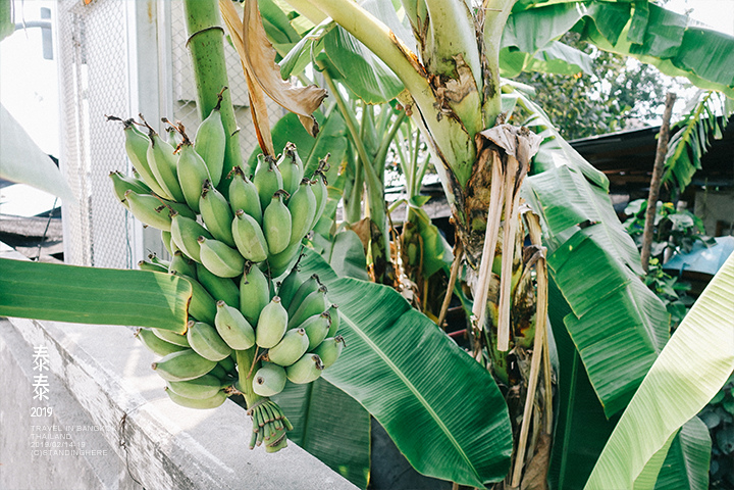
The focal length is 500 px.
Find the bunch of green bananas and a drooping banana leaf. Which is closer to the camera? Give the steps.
Bunch of green bananas: pixel (233, 271), depth ~ 62.2 cm
Drooping banana leaf: pixel (595, 268), depth ~ 111.4 cm
Depths: 62.2 < 111.4
Answer: bunch of green bananas
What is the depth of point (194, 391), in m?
0.658
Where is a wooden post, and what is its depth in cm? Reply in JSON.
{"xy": [657, 182], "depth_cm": 185.2}
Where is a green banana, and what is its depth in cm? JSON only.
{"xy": [212, 142], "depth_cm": 61.6}
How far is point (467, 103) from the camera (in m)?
0.985
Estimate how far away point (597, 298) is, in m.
1.100
